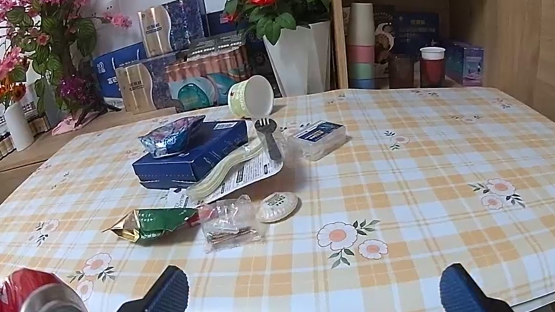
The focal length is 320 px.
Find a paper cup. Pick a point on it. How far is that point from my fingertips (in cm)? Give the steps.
Where the fingertips would meet: pixel (318, 268), depth ≈ 12.9 cm
Paper cup: pixel (250, 99), depth ≈ 56.8 cm
Ahead = object depth − fingertip depth = 56.8 − 12.9 = 43.9 cm
Right of the fingertips ≈ -12.2 cm
Down from the fingertips ≈ -19.1 cm
Straight-line distance = √(ahead² + right² + down²) = √(43.9² + (-12.2)² + (-19.1)²) = 49.4 cm
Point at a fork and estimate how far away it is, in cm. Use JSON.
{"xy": [264, 126], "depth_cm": 40.9}
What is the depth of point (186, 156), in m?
0.38
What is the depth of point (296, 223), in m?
0.33
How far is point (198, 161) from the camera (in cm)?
36.6
